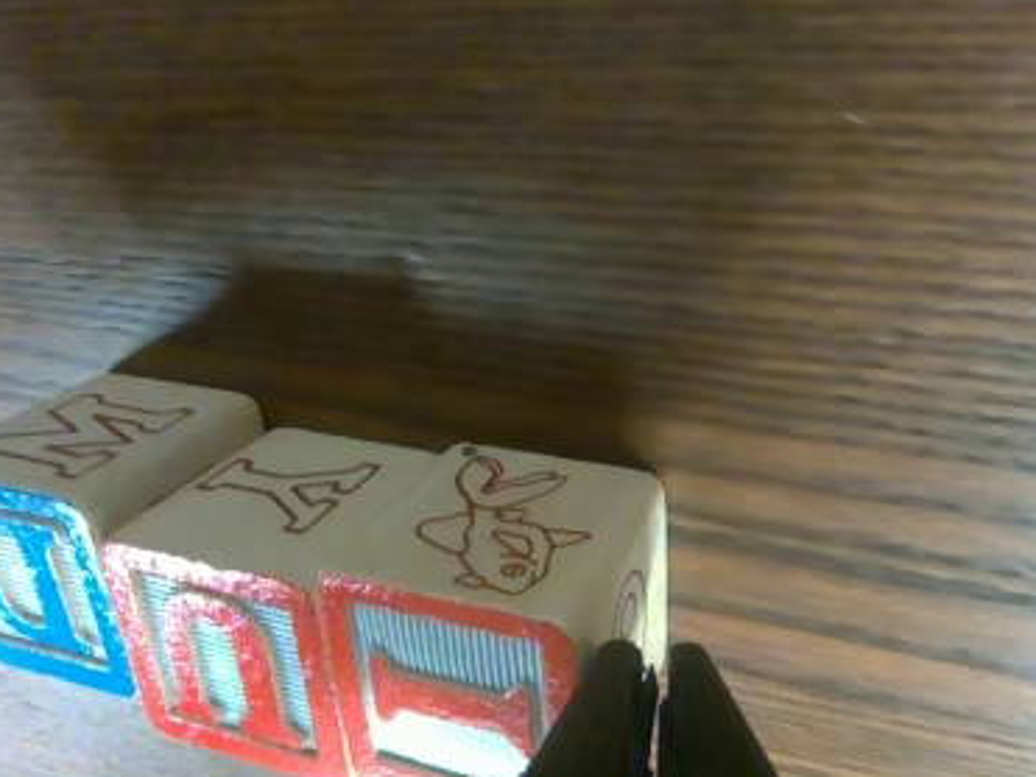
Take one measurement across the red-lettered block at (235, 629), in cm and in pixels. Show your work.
Real span ~ 4.1 cm
Opposite edges: (206, 748), (286, 431)
Span in pixels = sqrt((286 - 206)**2 + (748 - 431)**2) = 327 px
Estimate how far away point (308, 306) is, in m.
0.121
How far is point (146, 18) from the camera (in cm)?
11.2
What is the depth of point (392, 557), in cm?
9.9
